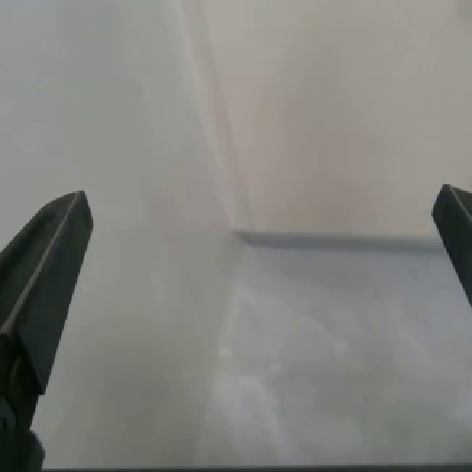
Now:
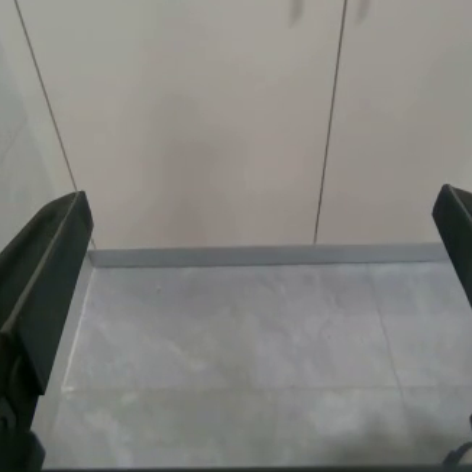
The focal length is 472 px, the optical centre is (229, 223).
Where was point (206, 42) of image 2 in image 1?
[371, 49]
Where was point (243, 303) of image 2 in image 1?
[387, 290]
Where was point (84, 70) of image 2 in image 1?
[253, 77]
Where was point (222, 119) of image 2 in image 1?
[380, 119]
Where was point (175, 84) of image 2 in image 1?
[337, 88]
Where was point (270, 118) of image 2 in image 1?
[430, 118]
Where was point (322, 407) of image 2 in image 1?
[462, 402]
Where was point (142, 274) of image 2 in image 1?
[290, 254]
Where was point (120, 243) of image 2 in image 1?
[273, 227]
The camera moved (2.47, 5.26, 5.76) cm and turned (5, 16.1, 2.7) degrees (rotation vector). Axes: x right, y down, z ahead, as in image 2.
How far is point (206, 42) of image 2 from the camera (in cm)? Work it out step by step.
Same point in image 1: (371, 49)
Lens distortion: small
Corrected for the turn = (371, 49) rotated by (-5, -16.1, -2.7) degrees = (226, 97)
Shift in y = 97 - 42 = 55 px
Pixels from centre = 97 - 223 = -126 px
Depth = (focal length * move down - pixels from centre * move ahead) / shift = (472 * 5.26 - (-126) * 5.76) / 55 = (2482.72 - (-725.76)) / 55 = 3208.48 / 55 = 58.3 cm
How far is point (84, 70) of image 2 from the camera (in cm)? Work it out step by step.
Same point in image 1: (253, 77)
Lens distortion: small
Corrected for the turn = (253, 77) rotated by (-5, -16.1, -2.7) degrees = (113, 120)
Shift in y = 120 - 70 = 50 px
Pixels from centre = 120 - 223 = -103 px
Depth = (focal length * move down - pixels from centre * move ahead) / shift = (472 * 5.26 - (-103) * 5.76) / 50 = (2482.72 - (-593.28)) / 50 = 3076 / 50 = 61.5 cm
